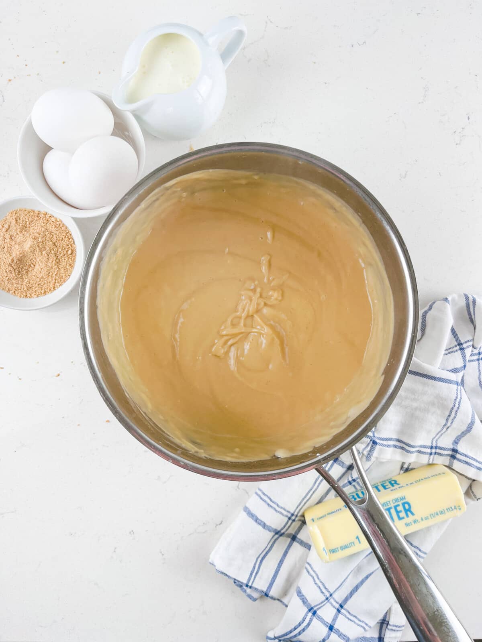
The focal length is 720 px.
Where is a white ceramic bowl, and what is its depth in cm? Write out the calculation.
Pixel: (40, 149)
Endpoints: (25, 181), (141, 131)
Span in pixels = √((141 - 25)² + (181 - 131)²) = 126 px
Actual span ≈ 9.3 cm
Depth = focal length × actual span / span in pixels = 720 × 9.3 / 126 = 53.1 cm
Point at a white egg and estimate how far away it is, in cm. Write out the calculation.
Pixel: (70, 118)
Endpoints: (31, 118), (113, 117)
Span in pixels = √((113 - 31)² + (118 - 117)²) = 82 px
Actual span ≈ 5.8 cm
Depth = focal length × actual span / span in pixels = 720 × 5.8 / 82 = 50.9 cm
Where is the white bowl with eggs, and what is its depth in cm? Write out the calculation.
Pixel: (58, 169)
Endpoints: (26, 185), (141, 131)
Span in pixels = √((141 - 26)² + (185 - 131)²) = 127 px
Actual span ≈ 9.3 cm
Depth = focal length × actual span / span in pixels = 720 × 9.3 / 127 = 52.7 cm
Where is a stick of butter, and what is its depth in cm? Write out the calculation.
Pixel: (398, 504)
Endpoints: (310, 535), (459, 484)
Span in pixels = √((459 - 310)² + (535 - 484)²) = 157 px
Actual span ≈ 11.8 cm
Depth = focal length × actual span / span in pixels = 720 × 11.8 / 157 = 54.1 cm
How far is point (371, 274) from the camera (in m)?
0.485
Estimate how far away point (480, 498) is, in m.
0.560
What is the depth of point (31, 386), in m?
0.566
